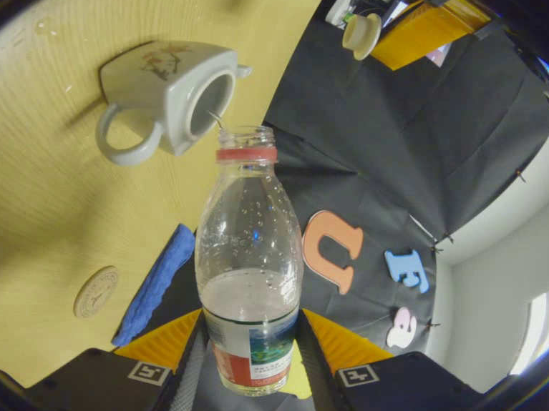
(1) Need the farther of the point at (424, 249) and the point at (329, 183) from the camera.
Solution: The point at (424, 249).
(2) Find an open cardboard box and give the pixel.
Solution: Can't see any open cardboard box.
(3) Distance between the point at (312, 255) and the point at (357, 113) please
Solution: 0.711 metres.
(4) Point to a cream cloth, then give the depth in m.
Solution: Not visible.
